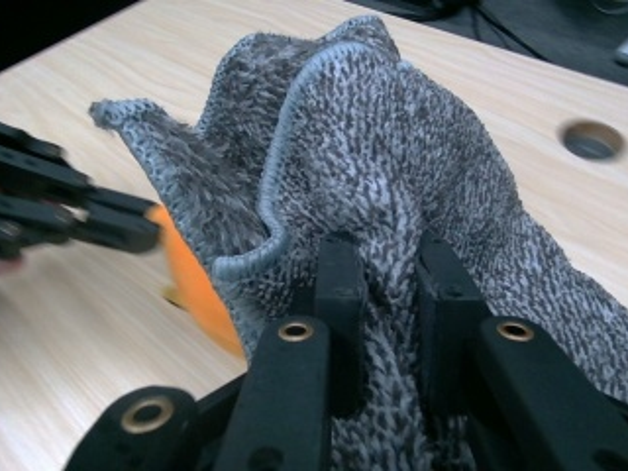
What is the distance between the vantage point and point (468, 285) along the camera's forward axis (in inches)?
3.03

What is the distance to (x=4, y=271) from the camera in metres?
0.244

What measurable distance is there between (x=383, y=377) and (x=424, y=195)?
0.052 meters

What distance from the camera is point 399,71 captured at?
109mm

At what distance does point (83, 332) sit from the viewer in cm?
28.2

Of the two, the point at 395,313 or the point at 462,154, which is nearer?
the point at 395,313

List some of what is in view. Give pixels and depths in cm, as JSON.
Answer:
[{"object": "cloth", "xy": [389, 167], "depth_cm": 10.0}]

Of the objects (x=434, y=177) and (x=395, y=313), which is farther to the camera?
(x=434, y=177)

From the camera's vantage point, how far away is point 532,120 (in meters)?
0.347

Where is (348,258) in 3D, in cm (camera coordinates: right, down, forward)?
(0.7, 0.5, 8.7)

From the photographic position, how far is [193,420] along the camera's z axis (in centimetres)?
6.0

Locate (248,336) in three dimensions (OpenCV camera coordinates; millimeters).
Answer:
(-15, 24, 101)

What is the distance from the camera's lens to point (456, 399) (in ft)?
0.252

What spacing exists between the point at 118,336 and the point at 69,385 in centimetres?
3.7

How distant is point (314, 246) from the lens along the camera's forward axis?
0.097 metres

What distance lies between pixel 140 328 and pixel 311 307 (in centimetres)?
22.6

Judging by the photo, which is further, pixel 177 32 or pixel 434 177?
pixel 177 32
